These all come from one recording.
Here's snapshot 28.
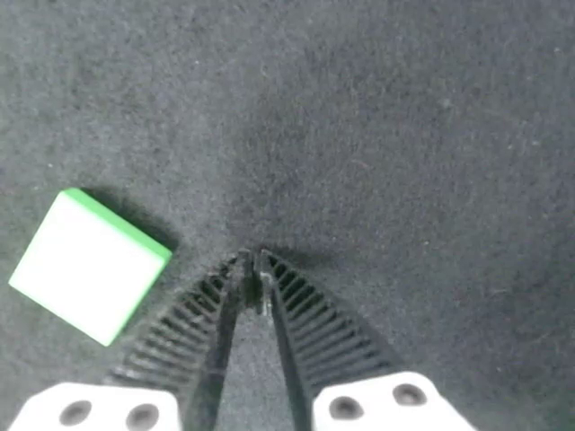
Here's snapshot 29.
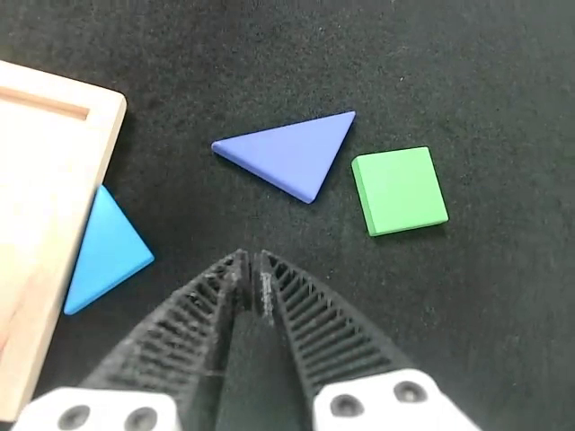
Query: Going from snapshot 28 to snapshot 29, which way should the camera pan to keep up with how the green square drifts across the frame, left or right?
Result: right
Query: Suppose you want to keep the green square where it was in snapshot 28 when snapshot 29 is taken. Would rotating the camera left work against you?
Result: yes
